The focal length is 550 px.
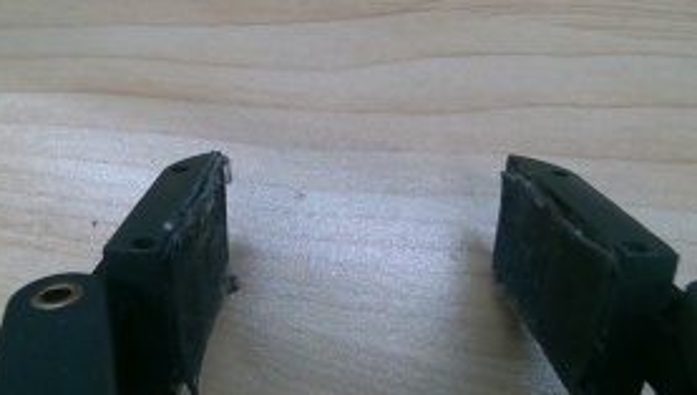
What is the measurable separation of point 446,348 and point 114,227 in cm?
6.9

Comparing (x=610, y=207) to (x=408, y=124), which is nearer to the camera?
(x=610, y=207)

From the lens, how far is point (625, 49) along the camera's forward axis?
138 mm

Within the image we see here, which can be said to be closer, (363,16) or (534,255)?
(534,255)

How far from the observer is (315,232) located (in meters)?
0.111

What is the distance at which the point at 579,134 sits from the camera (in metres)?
0.125

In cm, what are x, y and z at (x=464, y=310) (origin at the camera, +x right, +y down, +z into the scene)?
(2.2, 2.1, 10.5)

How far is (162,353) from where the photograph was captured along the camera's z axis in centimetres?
6.3

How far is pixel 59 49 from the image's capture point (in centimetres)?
12.9

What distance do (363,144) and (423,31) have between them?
0.124ft

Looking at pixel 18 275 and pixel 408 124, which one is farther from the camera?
pixel 408 124

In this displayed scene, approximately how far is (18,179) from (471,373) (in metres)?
0.099

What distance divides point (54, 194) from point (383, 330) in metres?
0.073

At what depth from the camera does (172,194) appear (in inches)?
2.75

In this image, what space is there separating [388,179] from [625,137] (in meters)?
0.055

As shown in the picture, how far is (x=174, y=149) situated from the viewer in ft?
0.386

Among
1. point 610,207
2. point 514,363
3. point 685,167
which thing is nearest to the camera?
point 610,207

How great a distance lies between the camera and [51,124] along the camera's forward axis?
119 mm

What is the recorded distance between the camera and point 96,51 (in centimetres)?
13.0

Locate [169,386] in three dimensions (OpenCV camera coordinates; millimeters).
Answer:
(-21, 23, 65)

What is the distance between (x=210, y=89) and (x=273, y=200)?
0.109 feet

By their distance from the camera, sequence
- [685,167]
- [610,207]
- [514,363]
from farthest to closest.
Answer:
[685,167], [514,363], [610,207]

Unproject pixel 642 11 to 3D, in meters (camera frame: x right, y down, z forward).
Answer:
(0.077, -0.049, 0.145)
